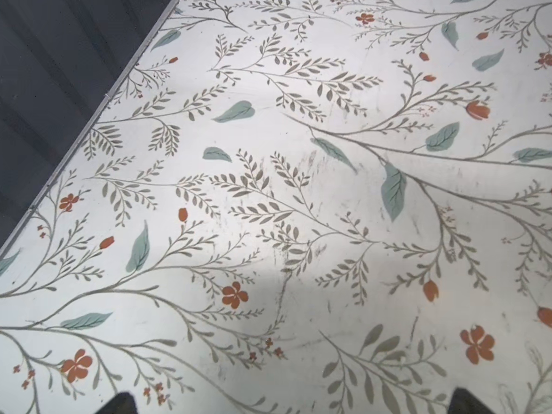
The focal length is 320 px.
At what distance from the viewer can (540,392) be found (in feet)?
0.453

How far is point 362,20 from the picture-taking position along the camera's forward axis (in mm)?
285

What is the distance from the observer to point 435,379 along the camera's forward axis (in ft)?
0.482

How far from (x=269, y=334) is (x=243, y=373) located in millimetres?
23

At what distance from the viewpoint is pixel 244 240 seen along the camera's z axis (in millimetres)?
198

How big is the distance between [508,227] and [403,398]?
110 millimetres

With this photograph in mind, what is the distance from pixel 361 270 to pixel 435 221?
0.054 meters

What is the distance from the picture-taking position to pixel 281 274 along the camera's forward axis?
18.4 cm

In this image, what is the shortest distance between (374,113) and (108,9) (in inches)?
11.65

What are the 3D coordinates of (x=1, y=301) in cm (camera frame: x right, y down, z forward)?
(-17.0, 5.5, 20.1)

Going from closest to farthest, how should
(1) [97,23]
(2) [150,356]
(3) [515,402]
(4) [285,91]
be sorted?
(3) [515,402] → (2) [150,356] → (4) [285,91] → (1) [97,23]

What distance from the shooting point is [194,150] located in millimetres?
240

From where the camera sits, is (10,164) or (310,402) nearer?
(310,402)

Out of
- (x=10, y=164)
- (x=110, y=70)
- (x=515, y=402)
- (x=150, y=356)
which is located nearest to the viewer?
(x=515, y=402)

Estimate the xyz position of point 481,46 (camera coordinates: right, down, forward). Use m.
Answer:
(0.163, -0.119, 0.251)

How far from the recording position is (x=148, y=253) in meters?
0.203

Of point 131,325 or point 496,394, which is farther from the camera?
point 131,325

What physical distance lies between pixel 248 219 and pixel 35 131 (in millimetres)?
224

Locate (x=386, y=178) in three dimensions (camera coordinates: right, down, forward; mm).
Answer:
(72, -17, 205)

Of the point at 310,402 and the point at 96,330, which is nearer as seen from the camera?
the point at 310,402

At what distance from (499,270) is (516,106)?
12.0cm

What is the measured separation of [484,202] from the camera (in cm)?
18.7

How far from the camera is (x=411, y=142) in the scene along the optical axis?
8.50 inches
